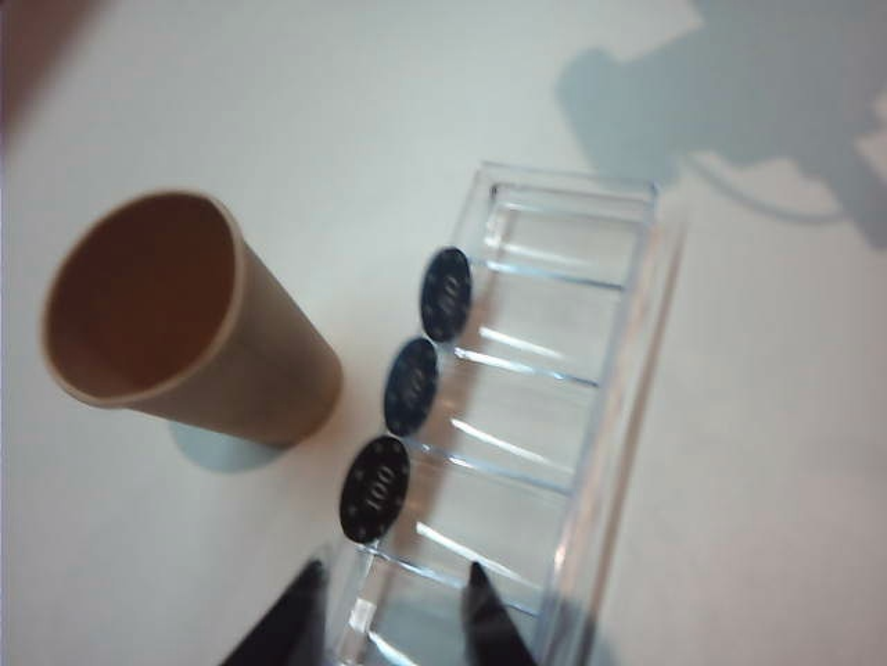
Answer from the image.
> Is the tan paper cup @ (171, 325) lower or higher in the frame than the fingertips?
higher
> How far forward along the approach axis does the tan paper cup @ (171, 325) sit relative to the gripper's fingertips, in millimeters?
141
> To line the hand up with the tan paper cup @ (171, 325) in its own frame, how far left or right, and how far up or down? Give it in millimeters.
left 97, down 31
